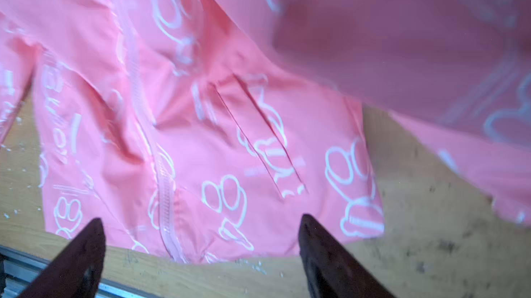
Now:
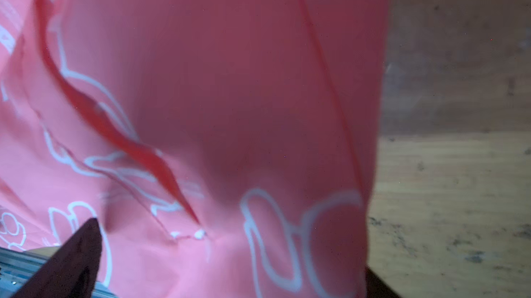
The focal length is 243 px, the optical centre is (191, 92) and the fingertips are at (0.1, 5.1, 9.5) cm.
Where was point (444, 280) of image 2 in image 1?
[406, 291]
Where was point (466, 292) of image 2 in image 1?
out of view
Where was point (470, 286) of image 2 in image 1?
[422, 297]
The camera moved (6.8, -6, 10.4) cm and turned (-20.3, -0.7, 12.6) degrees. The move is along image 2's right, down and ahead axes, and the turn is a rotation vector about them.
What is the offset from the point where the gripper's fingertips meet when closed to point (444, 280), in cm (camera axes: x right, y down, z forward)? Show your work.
In image 1: (406, 291)
Lens distortion: small
With the camera's turn undone = (406, 291) rotated by (20.3, 0.7, -12.6) degrees = (401, 137)
Disparity in y = 137 - 280 = -143 px
Pixels from centre = 137 - 92 = 45 px
Depth = (focal length × move down - pixels from centre × move ahead) / disparity = (243 × (-6) - 45 × 10.4) / (-143) = (-1458 - 468) / (-143) = -1926 / (-143) = 13.5 cm
Right of the camera ≈ 14.2 cm
Down from the camera ≈ 9.8 cm
From the fingertips = (right, down, depth) - fingertips = (14.2, 9.8, 13.5) - (0.1, 5.1, 9.5) = (14.1, 4.7, 4.0) cm
Between the fingers? no
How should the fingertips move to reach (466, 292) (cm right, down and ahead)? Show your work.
In image 1: out of view, so can't triangulate
Estimated depth ≈ 12.7 cm
Right of the camera ≈ 14.5 cm
Down from the camera ≈ 9.8 cm
From the fingertips = (right, down, depth) - fingertips = (14.5, 9.8, 12.7) - (0.1, 5.1, 9.5) = (14.4, 4.7, 3.2) cm
Between the fingers? no
